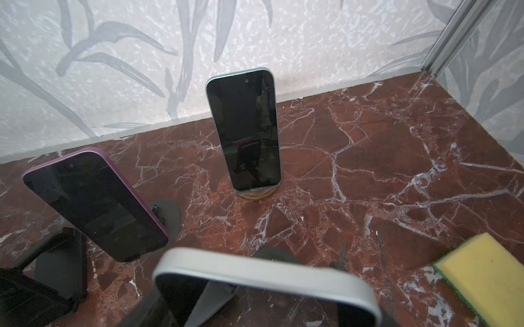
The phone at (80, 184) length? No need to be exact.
Approximately 0.15m
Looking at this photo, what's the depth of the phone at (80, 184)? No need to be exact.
Approximately 0.18m
